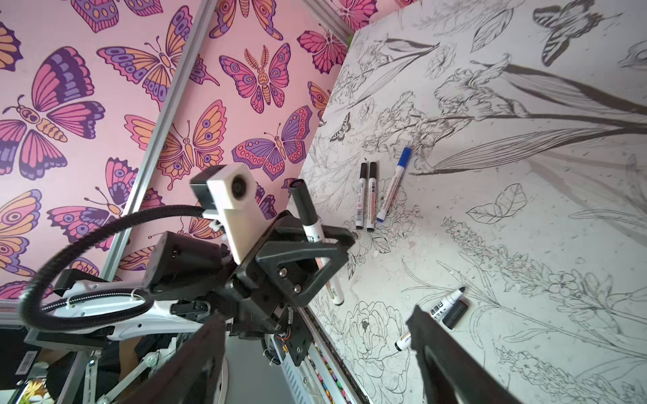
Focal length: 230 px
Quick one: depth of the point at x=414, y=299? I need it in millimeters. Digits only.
338

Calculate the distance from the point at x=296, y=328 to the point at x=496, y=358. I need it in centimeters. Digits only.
37.2

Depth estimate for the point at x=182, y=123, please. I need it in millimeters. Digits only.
616

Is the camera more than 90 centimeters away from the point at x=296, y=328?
No.

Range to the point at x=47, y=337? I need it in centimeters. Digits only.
29.7

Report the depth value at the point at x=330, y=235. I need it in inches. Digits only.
7.8

